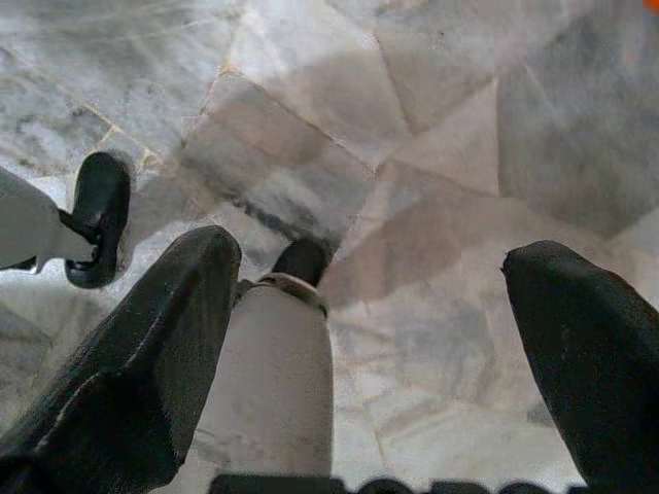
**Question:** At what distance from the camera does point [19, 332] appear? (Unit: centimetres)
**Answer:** 62.1 cm

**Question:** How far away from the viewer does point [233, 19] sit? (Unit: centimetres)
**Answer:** 58.7 cm

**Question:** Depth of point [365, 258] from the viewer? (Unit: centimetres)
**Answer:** 63.1 cm

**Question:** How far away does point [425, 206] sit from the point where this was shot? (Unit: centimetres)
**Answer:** 62.7 cm

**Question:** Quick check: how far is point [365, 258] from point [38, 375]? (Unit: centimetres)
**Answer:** 52.5 cm

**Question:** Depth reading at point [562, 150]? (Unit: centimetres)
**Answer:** 63.1 cm

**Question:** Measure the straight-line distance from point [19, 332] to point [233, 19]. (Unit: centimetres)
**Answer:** 56.0 cm

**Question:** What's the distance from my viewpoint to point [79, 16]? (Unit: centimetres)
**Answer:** 57.6 cm

